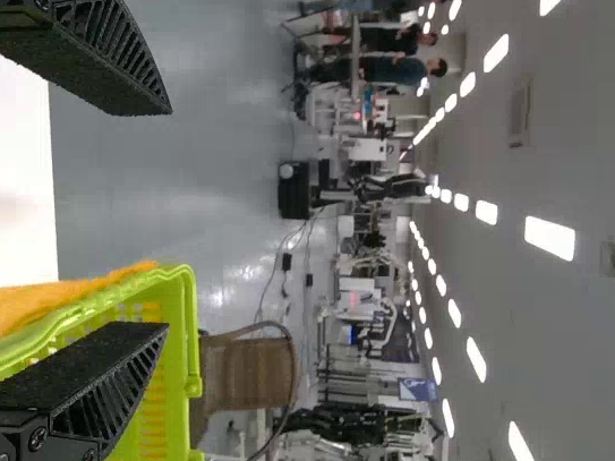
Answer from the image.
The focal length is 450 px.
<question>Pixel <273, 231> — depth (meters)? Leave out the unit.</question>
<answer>4.492</answer>
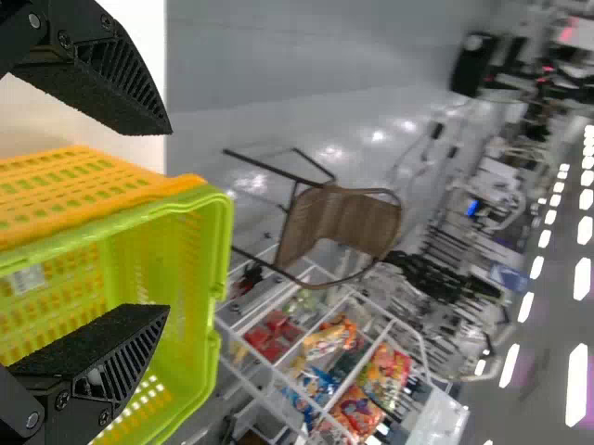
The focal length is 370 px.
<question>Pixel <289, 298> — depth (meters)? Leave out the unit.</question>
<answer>2.081</answer>
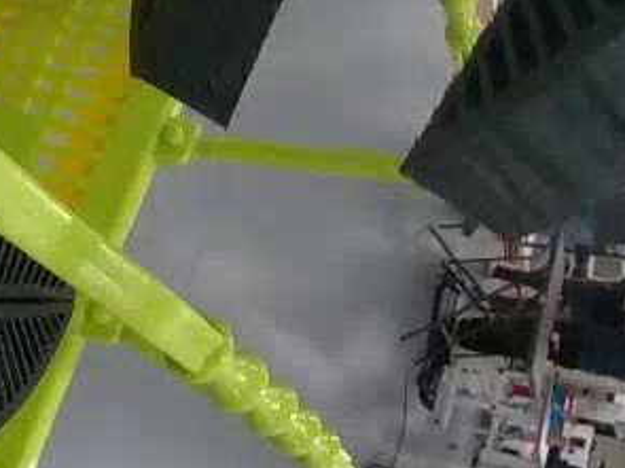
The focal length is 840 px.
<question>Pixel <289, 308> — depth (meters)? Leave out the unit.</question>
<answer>3.013</answer>
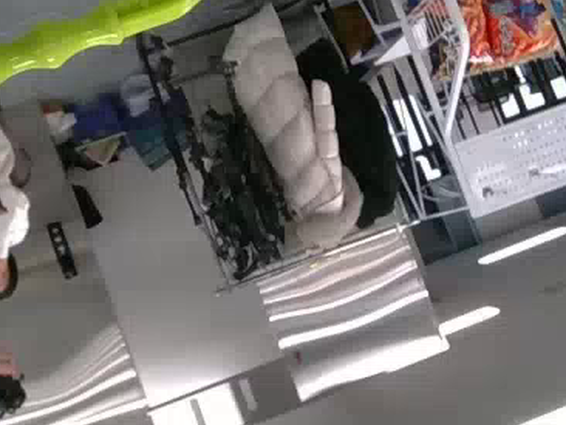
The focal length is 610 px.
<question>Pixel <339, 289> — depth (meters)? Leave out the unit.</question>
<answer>3.882</answer>
